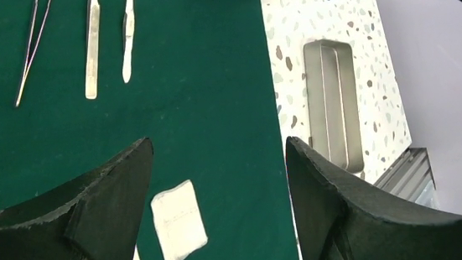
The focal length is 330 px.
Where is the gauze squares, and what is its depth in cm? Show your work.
Position in the image: (179, 222)
Edge pixels: (169, 190), (187, 256)
Size in the image = √((187 − 169)² + (256 − 190)²) = 68 px
True size ≈ 7.0 cm
Distance = focal length × true size / size in the image = 330 × 7.0 / 68 = 34.0 cm
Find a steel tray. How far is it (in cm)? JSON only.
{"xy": [336, 106], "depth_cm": 51.7}
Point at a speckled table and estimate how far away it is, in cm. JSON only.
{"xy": [333, 10], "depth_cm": 54.9}
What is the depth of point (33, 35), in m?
0.257
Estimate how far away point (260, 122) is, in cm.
40.7
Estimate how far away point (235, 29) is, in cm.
39.8
